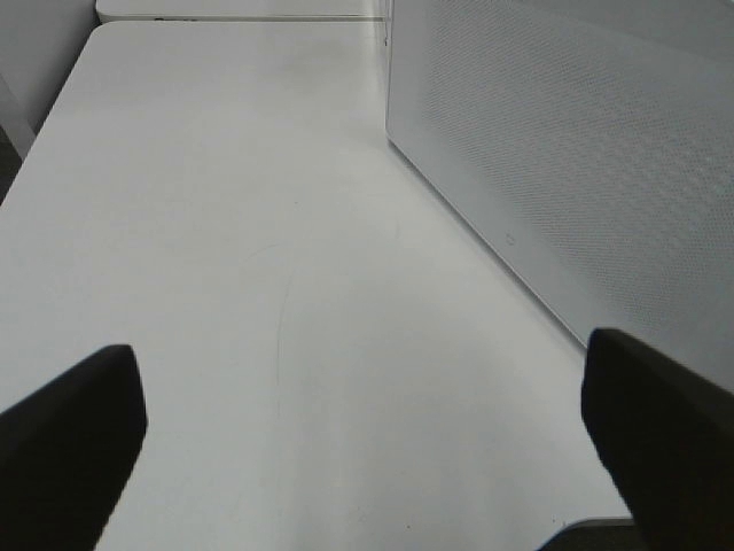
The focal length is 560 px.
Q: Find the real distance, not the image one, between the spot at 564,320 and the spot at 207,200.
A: ~31.4 cm
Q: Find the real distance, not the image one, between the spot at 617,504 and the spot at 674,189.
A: ~18.9 cm
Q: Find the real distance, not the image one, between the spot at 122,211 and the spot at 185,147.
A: ~9.3 cm
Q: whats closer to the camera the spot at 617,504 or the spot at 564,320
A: the spot at 617,504
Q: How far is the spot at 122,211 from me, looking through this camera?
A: ~49.3 cm
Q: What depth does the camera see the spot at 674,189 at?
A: ~28.6 cm
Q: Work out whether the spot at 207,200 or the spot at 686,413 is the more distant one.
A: the spot at 207,200
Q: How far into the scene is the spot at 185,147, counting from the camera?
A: ~54.9 cm
